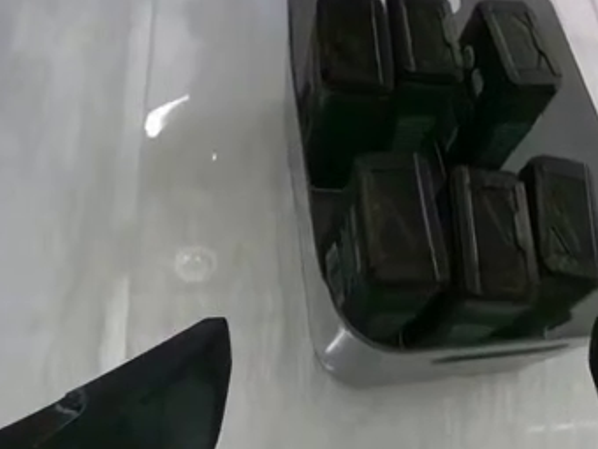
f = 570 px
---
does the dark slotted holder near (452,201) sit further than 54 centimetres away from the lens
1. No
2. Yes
1.
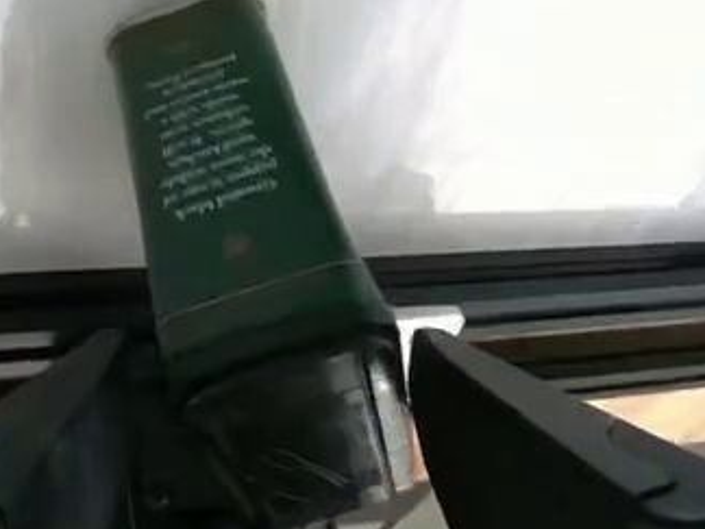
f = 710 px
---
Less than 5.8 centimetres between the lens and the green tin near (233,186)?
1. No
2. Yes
1.
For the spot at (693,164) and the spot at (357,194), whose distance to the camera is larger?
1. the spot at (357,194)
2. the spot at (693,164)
2.
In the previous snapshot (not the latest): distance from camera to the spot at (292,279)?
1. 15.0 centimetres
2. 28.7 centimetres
2.
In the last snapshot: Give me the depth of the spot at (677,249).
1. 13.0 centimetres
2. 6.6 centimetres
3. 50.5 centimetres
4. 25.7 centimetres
4.
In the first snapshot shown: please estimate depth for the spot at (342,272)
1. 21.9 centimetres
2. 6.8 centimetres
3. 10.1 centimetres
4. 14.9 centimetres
1.
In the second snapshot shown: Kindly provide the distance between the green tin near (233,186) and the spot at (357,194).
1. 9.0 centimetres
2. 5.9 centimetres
1.
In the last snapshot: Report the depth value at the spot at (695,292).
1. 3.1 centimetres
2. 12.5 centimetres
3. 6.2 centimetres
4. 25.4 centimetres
4.
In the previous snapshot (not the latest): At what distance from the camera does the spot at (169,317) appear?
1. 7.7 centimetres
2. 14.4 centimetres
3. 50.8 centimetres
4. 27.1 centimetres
4.
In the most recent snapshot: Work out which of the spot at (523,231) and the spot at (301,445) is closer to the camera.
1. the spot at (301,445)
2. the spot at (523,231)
1.
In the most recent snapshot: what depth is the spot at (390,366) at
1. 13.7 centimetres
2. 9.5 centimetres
2.
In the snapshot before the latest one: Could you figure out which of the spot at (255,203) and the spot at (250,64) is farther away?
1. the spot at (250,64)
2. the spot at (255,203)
1.
